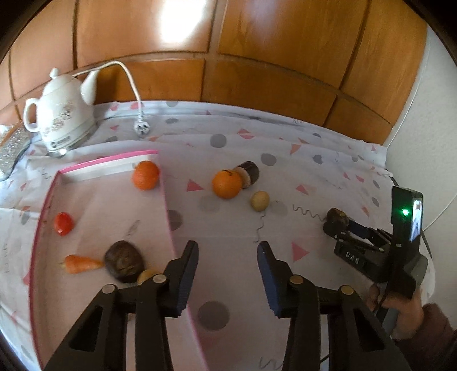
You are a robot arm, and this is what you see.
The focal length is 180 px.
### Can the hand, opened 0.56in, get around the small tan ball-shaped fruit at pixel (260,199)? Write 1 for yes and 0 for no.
0

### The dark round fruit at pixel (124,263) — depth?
Approx. 5.3in

